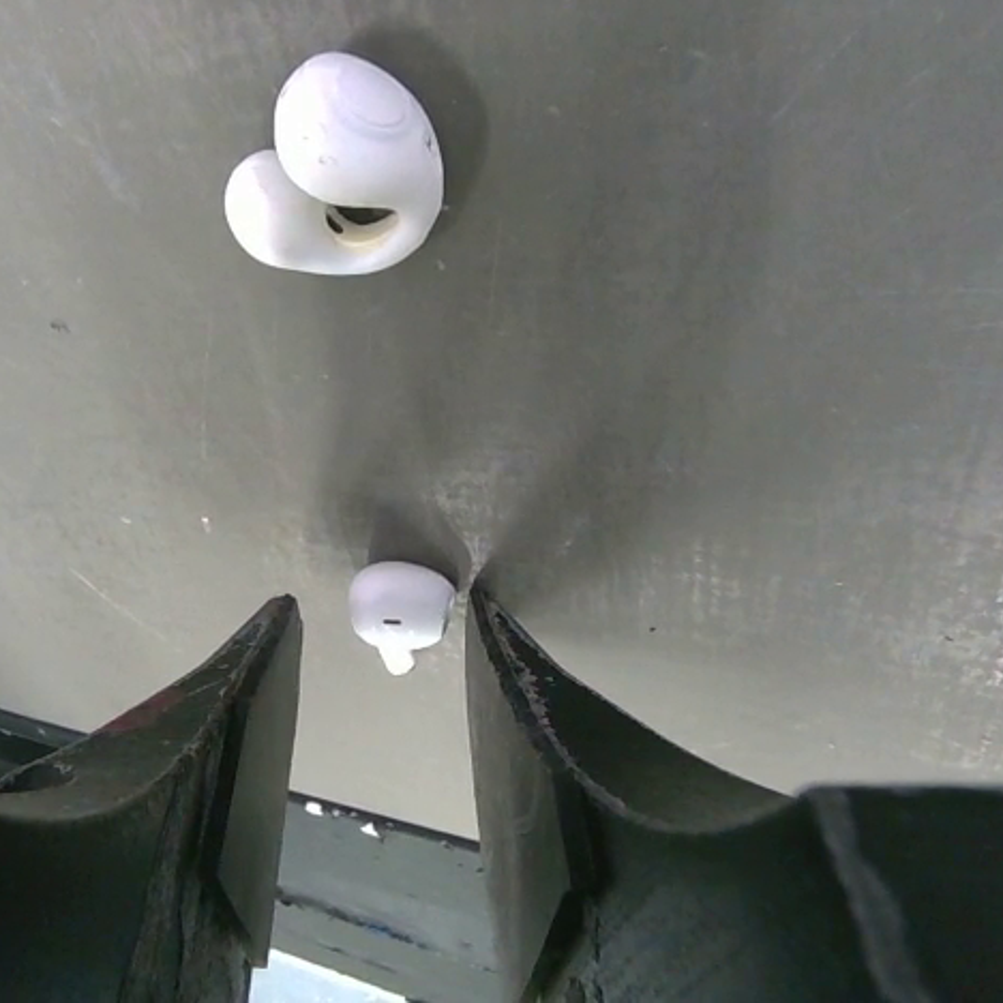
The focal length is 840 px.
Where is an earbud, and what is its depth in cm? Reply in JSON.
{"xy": [346, 198], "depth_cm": 9.2}
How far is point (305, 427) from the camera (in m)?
0.135
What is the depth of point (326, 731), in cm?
20.0
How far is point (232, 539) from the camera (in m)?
0.163
